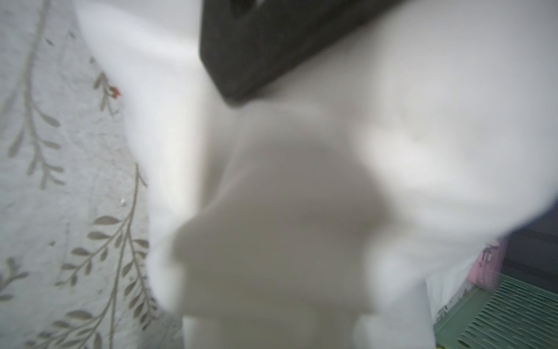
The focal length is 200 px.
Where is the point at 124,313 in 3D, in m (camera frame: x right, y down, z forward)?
(-0.062, 0.056, 0.083)

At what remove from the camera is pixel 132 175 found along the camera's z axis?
0.078 m

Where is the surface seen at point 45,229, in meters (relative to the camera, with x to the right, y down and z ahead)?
(-0.079, 0.019, 0.068)

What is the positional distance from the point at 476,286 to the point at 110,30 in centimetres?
49.5

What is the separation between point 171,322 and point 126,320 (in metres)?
0.018

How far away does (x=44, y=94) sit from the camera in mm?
63

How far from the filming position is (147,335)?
87 mm

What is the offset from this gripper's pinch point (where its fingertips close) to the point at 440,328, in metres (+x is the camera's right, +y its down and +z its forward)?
(0.210, 0.131, 0.146)

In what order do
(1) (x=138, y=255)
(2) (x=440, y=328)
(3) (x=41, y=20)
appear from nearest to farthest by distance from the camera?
(3) (x=41, y=20)
(1) (x=138, y=255)
(2) (x=440, y=328)

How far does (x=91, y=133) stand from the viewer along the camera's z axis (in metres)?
0.070

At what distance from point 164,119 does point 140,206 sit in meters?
0.035

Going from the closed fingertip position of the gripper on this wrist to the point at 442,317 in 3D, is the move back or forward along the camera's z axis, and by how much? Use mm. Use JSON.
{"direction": "forward", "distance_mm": 161}

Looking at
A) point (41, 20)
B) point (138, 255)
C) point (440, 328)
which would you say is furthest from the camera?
point (440, 328)

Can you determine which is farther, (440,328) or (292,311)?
(440,328)

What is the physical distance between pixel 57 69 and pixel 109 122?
19 millimetres

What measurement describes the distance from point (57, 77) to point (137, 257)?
67mm

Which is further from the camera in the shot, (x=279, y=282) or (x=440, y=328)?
(x=440, y=328)

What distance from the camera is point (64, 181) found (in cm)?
6.9

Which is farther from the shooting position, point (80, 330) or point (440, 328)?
point (440, 328)

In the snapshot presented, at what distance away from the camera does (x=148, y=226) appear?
8.2 cm

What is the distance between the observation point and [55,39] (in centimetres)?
6.3

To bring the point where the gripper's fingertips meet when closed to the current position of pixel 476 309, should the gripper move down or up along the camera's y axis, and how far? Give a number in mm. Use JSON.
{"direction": "down", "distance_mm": 129}

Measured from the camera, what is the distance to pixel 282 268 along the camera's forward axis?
6.7 centimetres

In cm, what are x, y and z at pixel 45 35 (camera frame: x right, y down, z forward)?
(-7.2, -4.0, 6.2)

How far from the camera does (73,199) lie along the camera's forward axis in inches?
2.78

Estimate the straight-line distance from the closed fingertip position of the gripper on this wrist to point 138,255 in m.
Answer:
0.061
